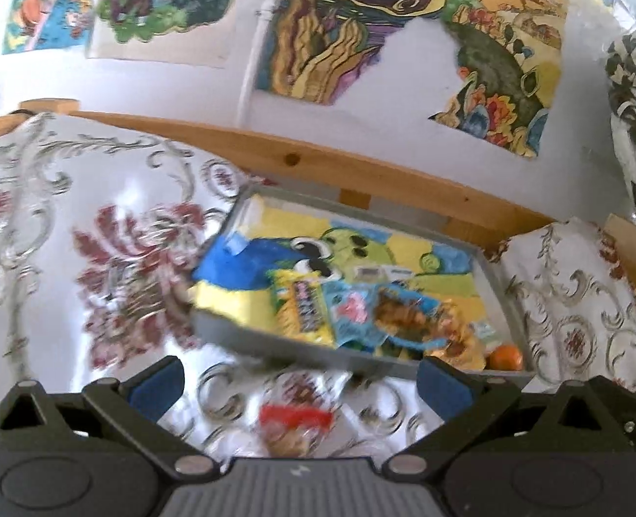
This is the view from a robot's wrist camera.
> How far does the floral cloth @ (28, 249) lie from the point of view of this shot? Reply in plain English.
The floral cloth @ (28, 249) appears at a camera distance of 9.4 in.
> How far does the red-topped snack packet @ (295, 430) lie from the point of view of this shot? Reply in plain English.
The red-topped snack packet @ (295, 430) appears at a camera distance of 10.1 in.
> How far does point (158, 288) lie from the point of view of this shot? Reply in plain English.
Point (158, 288) appears at a camera distance of 11.8 in.
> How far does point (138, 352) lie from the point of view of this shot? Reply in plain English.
Point (138, 352) appears at a camera distance of 10.2 in.
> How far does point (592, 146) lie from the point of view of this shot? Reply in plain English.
Point (592, 146) appears at a camera distance of 22.7 in.
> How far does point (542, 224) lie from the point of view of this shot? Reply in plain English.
Point (542, 224) appears at a camera distance of 22.4 in.
